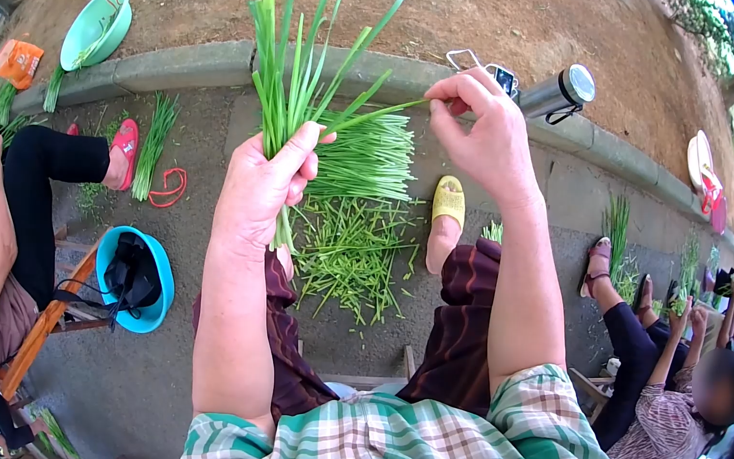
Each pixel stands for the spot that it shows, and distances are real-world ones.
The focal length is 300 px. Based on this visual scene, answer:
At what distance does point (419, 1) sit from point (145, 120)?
958 mm

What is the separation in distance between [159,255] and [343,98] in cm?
67.2

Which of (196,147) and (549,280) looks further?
(196,147)

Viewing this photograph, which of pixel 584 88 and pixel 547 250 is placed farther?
pixel 584 88

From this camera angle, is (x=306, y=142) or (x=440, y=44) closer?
(x=306, y=142)

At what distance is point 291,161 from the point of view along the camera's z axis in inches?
9.40

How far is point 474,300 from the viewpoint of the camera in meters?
0.414

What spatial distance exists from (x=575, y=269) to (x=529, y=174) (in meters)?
0.872

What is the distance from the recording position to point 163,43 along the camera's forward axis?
61.7 cm

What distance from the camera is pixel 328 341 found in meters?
0.806

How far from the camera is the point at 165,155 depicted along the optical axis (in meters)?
0.738

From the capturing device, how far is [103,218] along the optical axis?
73.4 centimetres

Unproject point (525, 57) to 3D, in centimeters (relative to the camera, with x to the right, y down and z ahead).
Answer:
(52.7, -54.6, 73.9)

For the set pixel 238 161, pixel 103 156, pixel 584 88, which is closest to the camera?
pixel 238 161

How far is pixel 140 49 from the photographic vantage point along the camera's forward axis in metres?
0.604

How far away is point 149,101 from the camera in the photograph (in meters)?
0.717

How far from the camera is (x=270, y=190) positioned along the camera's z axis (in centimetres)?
22.5

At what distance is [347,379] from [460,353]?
44.0 cm

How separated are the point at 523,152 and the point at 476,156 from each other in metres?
0.046

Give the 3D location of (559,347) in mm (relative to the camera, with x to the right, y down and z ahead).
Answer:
(214, 128, 257)

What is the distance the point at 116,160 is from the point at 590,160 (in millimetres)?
1560

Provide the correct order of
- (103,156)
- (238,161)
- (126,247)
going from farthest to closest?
(126,247) → (103,156) → (238,161)

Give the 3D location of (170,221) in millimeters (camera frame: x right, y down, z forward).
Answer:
(-587, -24, 747)
